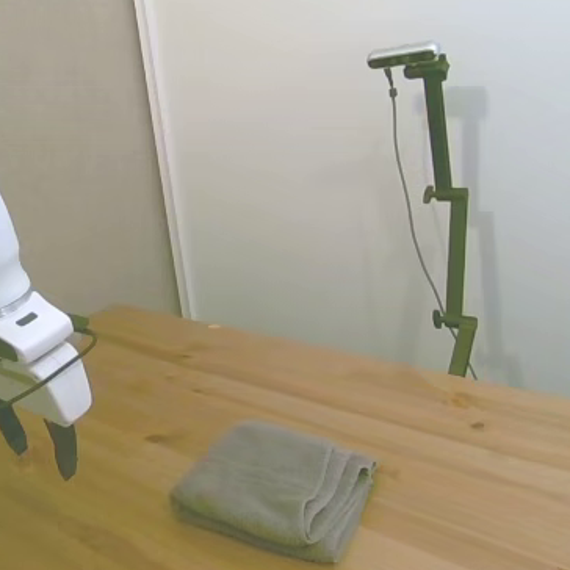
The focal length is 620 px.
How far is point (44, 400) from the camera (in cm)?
61.6
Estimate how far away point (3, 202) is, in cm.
60.0
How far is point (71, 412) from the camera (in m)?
0.605
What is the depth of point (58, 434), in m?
0.651
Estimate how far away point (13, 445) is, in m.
0.726
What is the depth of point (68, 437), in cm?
66.5
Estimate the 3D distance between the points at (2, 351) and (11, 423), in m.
0.171
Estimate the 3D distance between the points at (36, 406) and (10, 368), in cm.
4.8
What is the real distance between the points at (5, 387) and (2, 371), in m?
0.021
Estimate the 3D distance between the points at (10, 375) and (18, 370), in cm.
1.6
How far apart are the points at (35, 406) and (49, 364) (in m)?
0.071
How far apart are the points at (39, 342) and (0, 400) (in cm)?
16.8
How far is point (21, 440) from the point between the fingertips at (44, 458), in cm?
4.2
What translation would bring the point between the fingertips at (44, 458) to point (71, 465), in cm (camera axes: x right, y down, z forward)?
3.8, -0.2, -3.0
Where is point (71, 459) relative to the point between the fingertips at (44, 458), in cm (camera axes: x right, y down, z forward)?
3.8, -1.0, -3.3
